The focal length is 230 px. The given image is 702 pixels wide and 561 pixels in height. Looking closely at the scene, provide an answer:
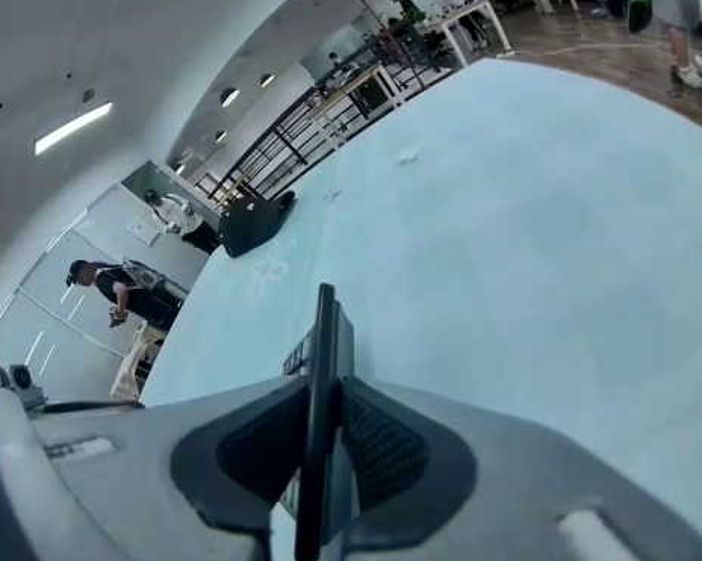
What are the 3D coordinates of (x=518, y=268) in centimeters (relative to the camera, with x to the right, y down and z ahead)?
(11.7, -0.7, 14.2)

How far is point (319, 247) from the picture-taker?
33.0cm

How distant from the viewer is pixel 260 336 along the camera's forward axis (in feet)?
0.965

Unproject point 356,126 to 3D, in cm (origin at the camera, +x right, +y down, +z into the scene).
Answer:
(11.4, -230.4, 299.7)

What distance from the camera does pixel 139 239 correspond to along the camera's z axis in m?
2.494

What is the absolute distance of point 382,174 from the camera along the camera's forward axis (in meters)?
0.340

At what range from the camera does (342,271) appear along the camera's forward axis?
10.40 inches

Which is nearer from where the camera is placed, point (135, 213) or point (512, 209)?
point (512, 209)

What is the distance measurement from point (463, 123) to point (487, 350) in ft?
1.052

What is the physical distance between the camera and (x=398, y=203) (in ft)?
0.885

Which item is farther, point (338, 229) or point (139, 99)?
point (139, 99)

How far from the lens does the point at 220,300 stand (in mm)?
484

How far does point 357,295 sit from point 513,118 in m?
0.292

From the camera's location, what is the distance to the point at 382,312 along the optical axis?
198mm

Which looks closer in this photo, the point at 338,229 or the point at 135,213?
the point at 338,229

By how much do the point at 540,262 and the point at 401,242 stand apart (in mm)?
128

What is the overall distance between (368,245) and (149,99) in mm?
4661
